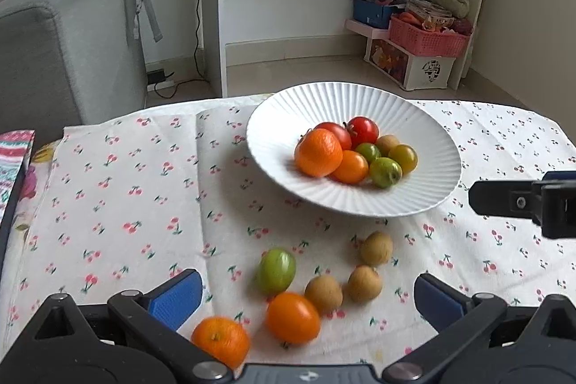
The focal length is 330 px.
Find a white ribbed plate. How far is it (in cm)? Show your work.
Pixel: (273, 125)
Edges: (251, 115), (457, 183)
Size in the image = sqrt((457 - 251)**2 + (183 - 115)**2) = 217 px
Physical size ~ 20.7 cm
Distance from the camera = focal length * physical size / size in the image = 330 * 20.7 / 217 = 31.5 cm
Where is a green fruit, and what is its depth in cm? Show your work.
Pixel: (276, 271)
Edges: (267, 297), (284, 249)
Size in the image = sqrt((284 - 267)**2 + (297 - 249)**2) = 51 px
Physical size ~ 3.6 cm
Distance from the camera = focal length * physical size / size in the image = 330 * 3.6 / 51 = 23.3 cm
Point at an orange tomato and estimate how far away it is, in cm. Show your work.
Pixel: (293, 317)
Edges: (272, 299), (313, 340)
Size in the image = sqrt((313 - 272)**2 + (340 - 299)**2) = 58 px
Physical size ~ 3.8 cm
Distance from the camera = focal length * physical size / size in the image = 330 * 3.8 / 58 = 21.6 cm
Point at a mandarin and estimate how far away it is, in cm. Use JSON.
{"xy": [221, 341], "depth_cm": 18.3}
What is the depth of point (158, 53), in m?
1.051
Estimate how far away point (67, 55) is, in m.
0.285
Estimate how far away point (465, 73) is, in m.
1.237
